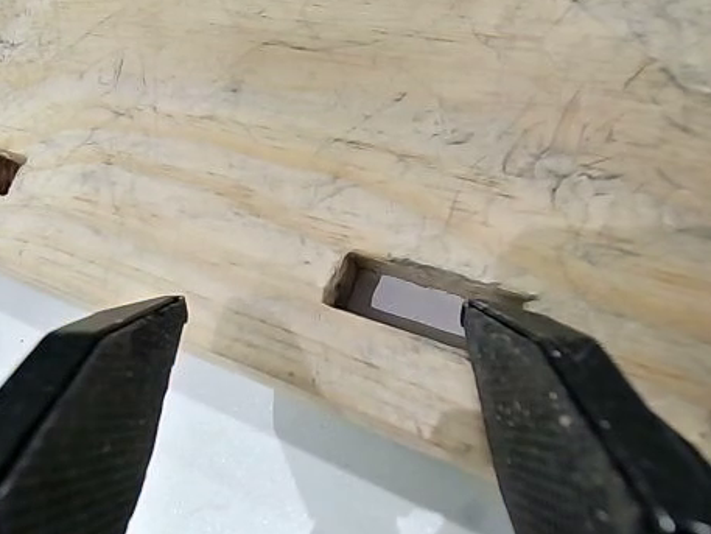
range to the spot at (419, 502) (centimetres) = 10.9
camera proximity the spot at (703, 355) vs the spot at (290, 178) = spot at (703, 355)
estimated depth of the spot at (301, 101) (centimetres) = 12.4
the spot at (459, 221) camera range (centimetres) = 10.2
